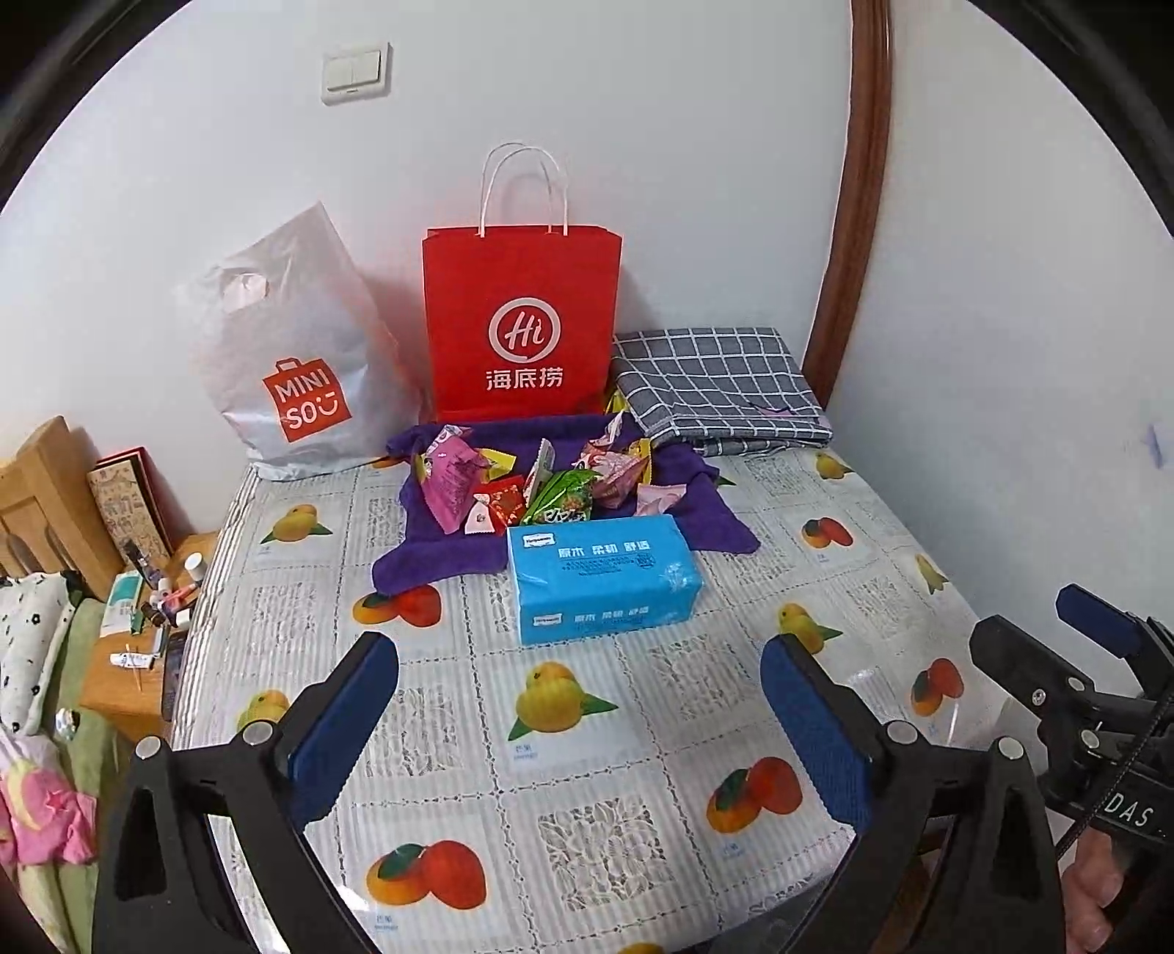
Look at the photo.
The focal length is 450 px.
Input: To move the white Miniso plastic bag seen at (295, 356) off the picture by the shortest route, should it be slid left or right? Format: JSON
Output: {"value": "left"}
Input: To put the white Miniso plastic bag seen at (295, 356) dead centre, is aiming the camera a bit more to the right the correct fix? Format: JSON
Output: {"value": "no"}
